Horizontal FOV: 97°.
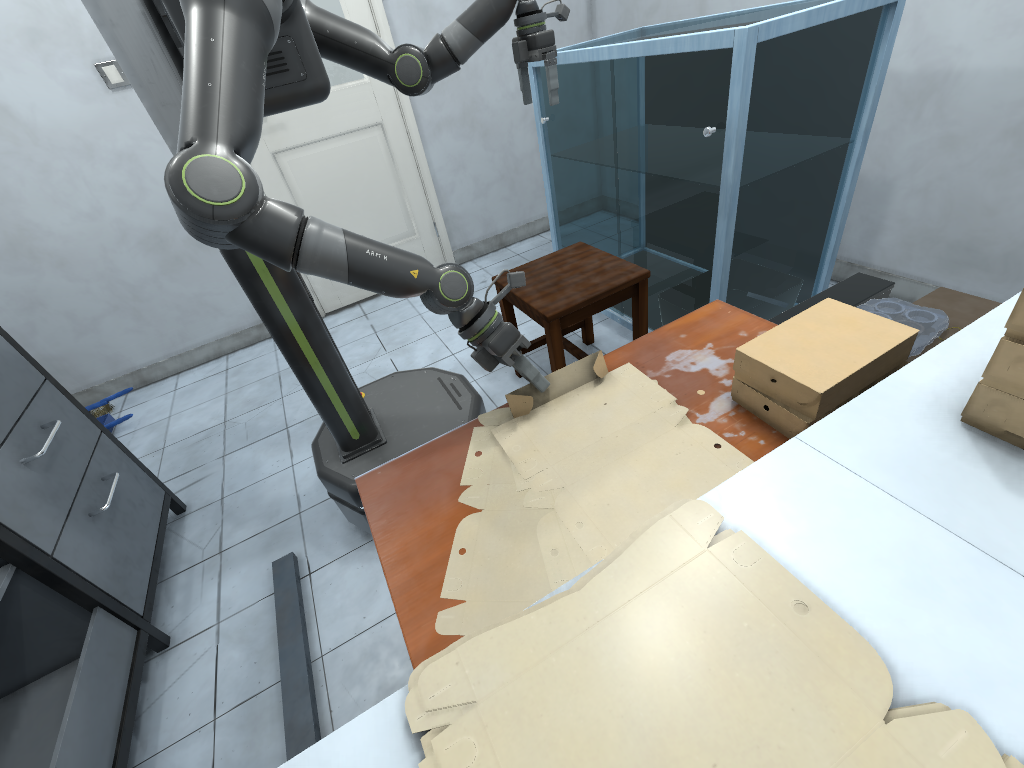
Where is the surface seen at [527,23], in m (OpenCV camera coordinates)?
(0.032, -0.746, 0.928)

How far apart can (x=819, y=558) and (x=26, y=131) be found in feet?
9.157

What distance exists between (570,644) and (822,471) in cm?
25.4

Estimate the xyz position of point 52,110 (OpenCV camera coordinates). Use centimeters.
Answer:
(-180.3, -107.3, 175.9)

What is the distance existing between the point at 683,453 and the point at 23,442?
55.85 inches

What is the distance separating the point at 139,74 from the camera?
71.2 centimetres

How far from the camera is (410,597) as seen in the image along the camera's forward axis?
520mm

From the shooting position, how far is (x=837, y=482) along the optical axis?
0.363 metres

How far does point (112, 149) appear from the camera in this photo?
1888mm

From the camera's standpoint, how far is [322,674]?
1054 millimetres

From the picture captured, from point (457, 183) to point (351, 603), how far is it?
226.0cm

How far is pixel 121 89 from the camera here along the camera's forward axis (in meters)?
1.817

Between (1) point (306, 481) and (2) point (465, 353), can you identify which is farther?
(2) point (465, 353)

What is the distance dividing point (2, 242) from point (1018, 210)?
3695 millimetres

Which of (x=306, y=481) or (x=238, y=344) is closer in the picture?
(x=306, y=481)

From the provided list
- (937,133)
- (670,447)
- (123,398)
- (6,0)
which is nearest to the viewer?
(670,447)

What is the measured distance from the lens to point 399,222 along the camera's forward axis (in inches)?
101.27

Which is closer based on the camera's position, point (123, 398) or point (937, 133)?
point (937, 133)

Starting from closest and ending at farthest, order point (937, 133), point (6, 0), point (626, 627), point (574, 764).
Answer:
point (574, 764), point (626, 627), point (937, 133), point (6, 0)

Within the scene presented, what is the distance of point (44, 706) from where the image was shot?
3.300 feet

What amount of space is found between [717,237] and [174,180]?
1203 mm

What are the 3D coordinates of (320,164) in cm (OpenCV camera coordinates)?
(-96.6, -110.7, 226.0)

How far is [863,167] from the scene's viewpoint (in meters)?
1.663
